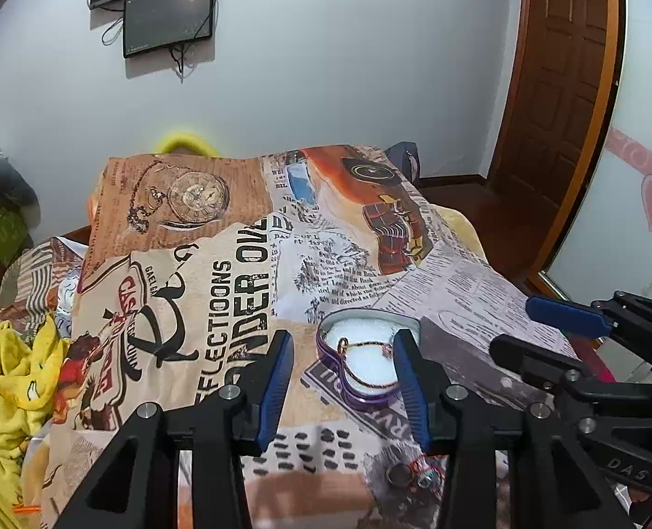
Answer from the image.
How far away does the spot at (361,112) sit from the point where this was shot in millimetres? Around 1382 millimeters
How far away does the spot at (143,385) sit from the point where this was shot in millimetres? Around 211 millimeters
How far away does the spot at (428,460) sit from the point where this was shot in millimetres? Around 184 millimeters
